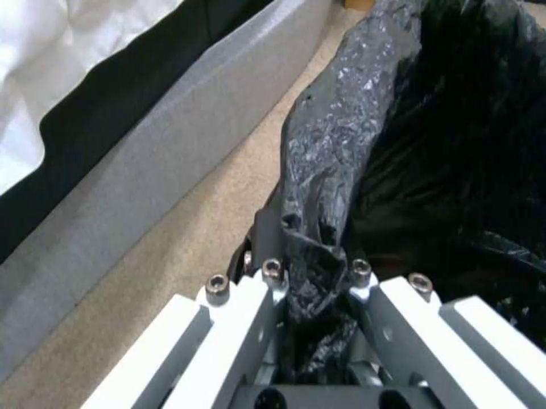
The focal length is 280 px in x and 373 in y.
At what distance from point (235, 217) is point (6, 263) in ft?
1.10

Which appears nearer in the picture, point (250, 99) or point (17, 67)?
point (17, 67)

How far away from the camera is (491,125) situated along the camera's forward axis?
168 mm

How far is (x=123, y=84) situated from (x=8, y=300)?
10.17 inches

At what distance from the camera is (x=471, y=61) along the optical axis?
0.16 m

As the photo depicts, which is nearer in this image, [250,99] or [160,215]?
[160,215]

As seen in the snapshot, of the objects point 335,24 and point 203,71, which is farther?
point 335,24

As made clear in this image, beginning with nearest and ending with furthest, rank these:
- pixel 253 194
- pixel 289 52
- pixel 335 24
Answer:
pixel 253 194
pixel 289 52
pixel 335 24

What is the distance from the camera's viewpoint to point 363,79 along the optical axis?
0.13 meters

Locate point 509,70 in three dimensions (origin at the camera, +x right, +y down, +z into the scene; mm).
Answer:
(128, -54, 149)

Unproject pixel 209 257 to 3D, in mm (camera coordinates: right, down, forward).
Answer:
(-117, 75, 509)

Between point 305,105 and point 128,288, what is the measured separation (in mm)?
465

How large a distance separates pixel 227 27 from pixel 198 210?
27.3cm

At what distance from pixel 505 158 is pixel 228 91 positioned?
0.47 metres

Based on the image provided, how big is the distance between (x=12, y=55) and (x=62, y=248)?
0.865 ft

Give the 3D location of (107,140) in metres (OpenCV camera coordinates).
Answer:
(-0.221, -0.063, 0.365)

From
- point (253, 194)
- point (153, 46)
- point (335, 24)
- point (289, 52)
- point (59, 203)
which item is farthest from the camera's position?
point (335, 24)

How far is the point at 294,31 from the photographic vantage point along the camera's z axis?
26.01 inches

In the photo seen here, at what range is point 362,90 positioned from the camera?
0.12 meters

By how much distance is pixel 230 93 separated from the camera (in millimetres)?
555

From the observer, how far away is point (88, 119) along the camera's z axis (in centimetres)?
32.8

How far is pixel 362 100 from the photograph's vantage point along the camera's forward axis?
0.12m

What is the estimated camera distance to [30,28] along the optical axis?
0.20 metres
